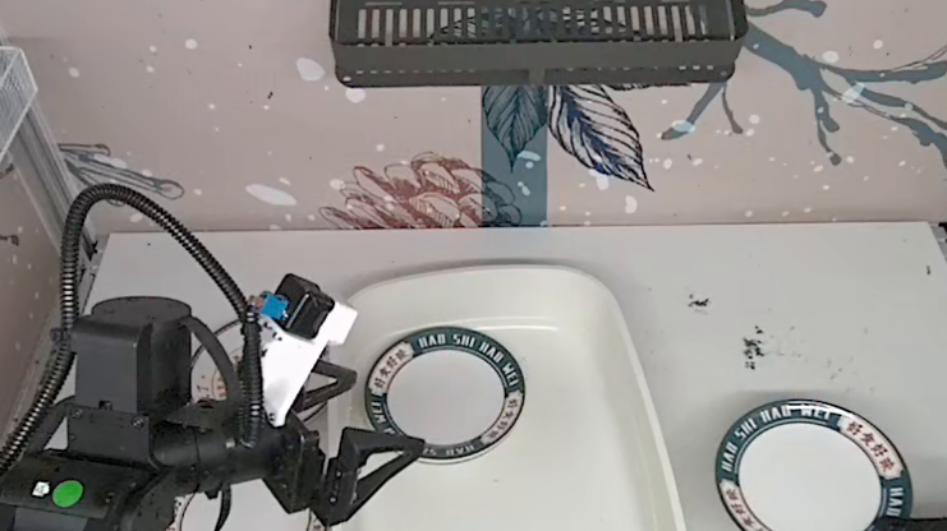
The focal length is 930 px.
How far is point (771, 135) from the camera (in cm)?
117.2
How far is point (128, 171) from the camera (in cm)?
120.6
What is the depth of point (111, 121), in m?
1.142
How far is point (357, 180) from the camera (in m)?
1.219
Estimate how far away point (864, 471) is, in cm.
90.9
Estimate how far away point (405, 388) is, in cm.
105.7
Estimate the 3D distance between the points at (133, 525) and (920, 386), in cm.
91.5
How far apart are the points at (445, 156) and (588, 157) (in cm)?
18.5
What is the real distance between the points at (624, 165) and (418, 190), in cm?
27.2
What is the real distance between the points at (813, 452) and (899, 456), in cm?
7.8
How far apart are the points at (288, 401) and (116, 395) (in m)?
0.111
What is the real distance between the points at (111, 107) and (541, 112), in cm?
52.3
